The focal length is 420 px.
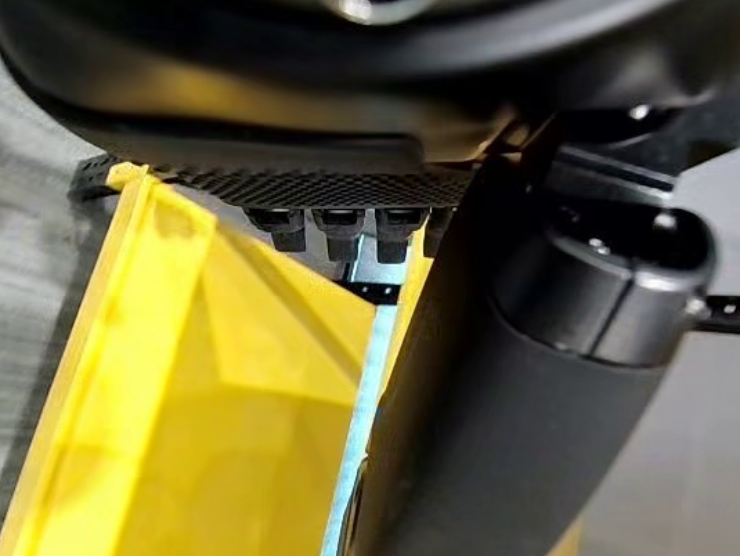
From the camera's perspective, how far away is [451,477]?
6.7cm

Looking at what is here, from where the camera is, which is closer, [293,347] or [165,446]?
[165,446]

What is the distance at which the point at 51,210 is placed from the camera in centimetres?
50.4

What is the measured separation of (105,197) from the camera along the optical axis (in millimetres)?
506

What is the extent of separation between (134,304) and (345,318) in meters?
0.302

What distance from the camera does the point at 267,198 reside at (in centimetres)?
10.4

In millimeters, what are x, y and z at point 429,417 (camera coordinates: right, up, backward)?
(10, -22, -67)

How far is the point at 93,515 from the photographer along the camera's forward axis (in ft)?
1.308

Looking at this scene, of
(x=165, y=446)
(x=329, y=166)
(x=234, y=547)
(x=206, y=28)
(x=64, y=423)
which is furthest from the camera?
(x=234, y=547)

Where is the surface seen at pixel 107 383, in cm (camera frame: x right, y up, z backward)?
(-25.7, -10.4, -40.5)

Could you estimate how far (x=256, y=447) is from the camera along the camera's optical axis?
53.7 cm

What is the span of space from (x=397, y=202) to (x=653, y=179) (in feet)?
0.185

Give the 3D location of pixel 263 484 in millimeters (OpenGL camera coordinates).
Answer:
(-143, -276, -549)

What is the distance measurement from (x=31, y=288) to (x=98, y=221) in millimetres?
110

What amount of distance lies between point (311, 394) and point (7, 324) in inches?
14.81

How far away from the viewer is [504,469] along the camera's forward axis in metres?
0.065

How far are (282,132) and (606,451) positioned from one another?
0.066 meters

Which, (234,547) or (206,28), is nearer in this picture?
(206,28)

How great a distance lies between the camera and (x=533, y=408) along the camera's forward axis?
0.196ft

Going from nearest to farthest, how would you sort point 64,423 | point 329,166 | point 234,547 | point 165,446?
1. point 329,166
2. point 64,423
3. point 165,446
4. point 234,547

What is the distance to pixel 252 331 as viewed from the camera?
52.2 centimetres
